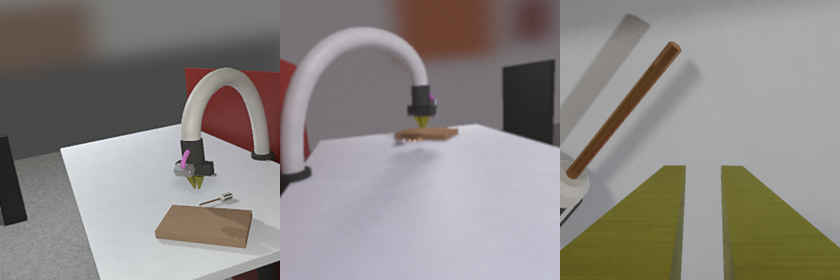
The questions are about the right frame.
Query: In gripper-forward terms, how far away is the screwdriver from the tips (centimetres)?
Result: 4 cm ahead.
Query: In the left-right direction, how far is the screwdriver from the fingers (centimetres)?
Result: Just about 6 cm left.
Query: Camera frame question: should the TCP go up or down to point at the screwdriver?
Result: Down, in the image.
